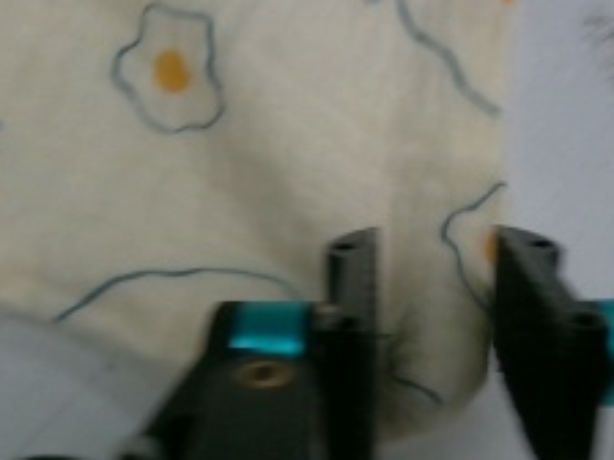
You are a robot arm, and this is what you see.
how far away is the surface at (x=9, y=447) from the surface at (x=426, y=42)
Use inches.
4.7 inches.
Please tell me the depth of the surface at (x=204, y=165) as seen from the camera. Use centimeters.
12.3 centimeters.
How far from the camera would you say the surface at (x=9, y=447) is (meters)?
0.106 meters.
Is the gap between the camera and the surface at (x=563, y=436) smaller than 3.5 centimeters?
No.
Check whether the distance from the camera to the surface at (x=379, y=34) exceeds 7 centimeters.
Yes.
